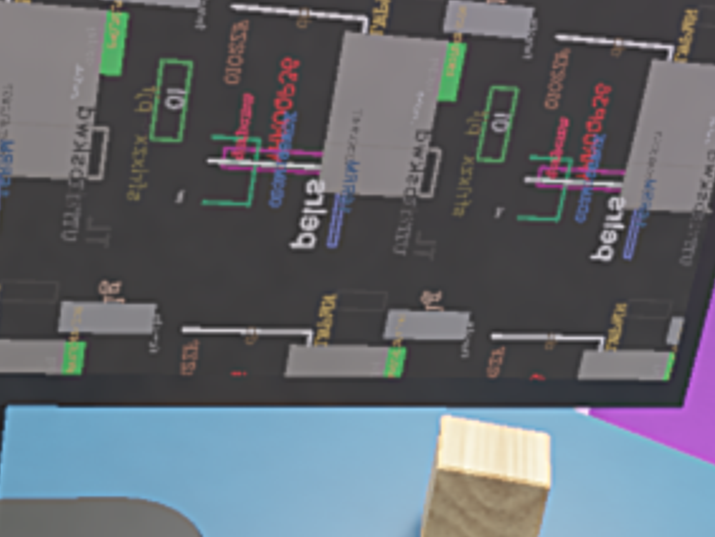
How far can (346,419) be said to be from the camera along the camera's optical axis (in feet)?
2.615

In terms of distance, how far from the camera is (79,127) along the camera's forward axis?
534 millimetres

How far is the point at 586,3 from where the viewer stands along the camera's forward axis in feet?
1.851

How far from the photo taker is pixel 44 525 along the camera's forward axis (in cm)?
66.4

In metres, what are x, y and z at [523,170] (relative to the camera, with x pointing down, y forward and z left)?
(-0.030, 0.582, -0.051)

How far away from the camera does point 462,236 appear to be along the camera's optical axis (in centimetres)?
58.5

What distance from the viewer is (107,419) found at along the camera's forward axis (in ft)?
2.505

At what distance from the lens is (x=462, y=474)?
0.684 metres

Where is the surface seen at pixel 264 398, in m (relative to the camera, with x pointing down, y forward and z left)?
(0.040, 0.589, 0.028)

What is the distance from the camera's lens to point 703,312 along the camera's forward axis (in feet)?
2.051

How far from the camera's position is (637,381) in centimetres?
62.9

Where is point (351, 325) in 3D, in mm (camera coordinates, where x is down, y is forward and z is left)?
(18, 586, 2)
